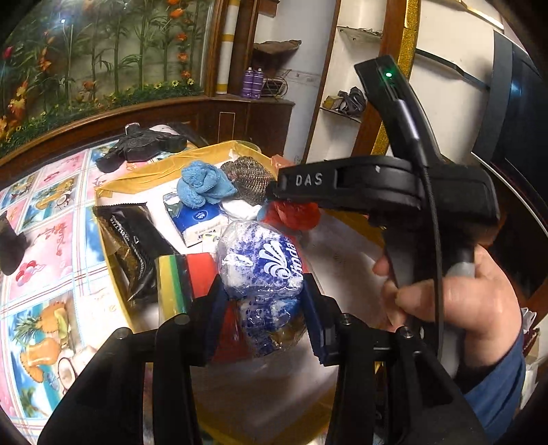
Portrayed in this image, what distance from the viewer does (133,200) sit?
0.809ft

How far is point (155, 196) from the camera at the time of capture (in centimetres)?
25.7

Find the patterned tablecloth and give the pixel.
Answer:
(51, 240)

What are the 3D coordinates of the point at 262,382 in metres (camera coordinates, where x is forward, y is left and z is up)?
(0.126, 0.001, -0.118)

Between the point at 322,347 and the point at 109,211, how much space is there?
0.224 metres

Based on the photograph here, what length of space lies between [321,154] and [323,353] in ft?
4.362

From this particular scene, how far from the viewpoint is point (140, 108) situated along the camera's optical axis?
2.888 ft

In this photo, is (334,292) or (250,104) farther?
(250,104)

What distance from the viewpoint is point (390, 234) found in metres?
0.105

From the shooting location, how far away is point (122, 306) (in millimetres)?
116

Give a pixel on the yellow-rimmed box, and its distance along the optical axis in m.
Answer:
[151,169], 0.256 m

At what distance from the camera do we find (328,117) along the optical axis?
1.069m

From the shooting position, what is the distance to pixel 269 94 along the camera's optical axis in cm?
129.3

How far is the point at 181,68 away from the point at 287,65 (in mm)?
774

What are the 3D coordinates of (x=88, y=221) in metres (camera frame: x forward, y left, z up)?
(0.217, 0.241, 0.004)

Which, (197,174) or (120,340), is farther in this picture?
(197,174)

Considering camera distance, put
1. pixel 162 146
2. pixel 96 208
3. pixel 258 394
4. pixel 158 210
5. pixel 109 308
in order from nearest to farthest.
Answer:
pixel 258 394 < pixel 109 308 < pixel 96 208 < pixel 158 210 < pixel 162 146

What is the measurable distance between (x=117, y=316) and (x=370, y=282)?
25.7cm

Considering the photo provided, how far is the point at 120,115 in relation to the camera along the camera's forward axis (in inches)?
32.35
